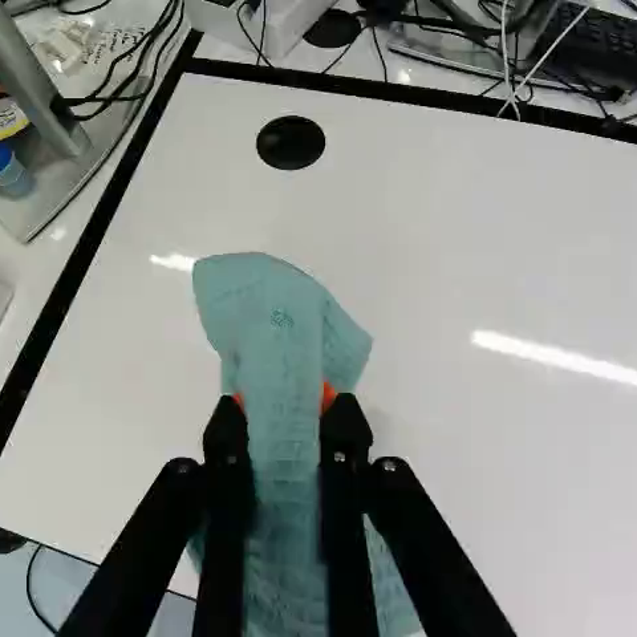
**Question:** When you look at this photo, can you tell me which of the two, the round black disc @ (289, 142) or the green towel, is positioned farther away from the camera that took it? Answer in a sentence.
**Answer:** The more distant is the round black disc.

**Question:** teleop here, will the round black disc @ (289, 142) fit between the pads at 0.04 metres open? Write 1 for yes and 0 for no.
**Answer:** 0

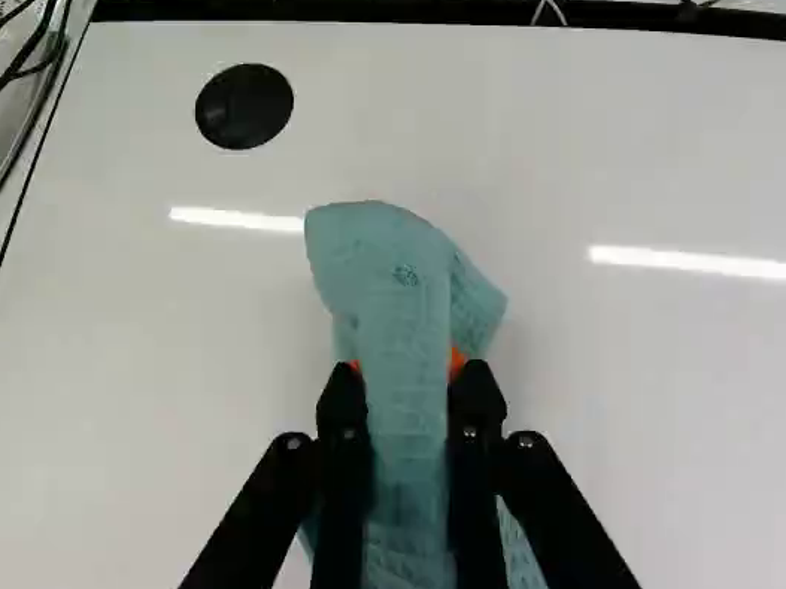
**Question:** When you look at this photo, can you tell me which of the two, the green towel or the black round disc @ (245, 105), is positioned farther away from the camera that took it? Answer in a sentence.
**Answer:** The more distant is the black round disc.

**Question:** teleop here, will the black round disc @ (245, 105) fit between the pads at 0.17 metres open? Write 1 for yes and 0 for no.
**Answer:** 1

